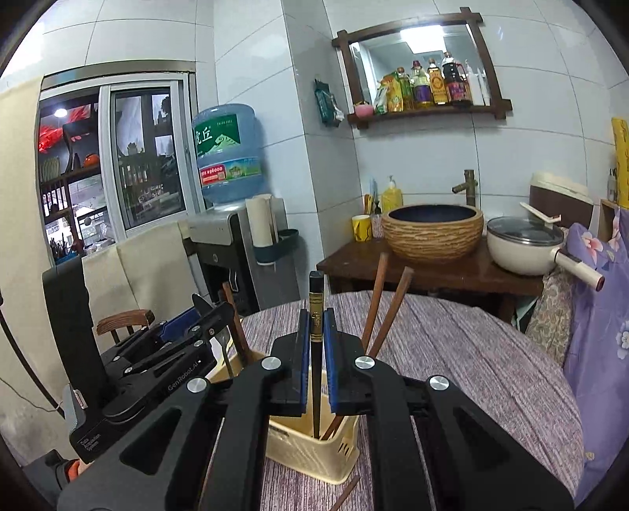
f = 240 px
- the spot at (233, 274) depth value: 88.6 cm
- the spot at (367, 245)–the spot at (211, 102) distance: 103.3 cm
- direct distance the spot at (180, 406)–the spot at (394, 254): 86.0 cm
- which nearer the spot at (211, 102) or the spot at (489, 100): The spot at (489, 100)
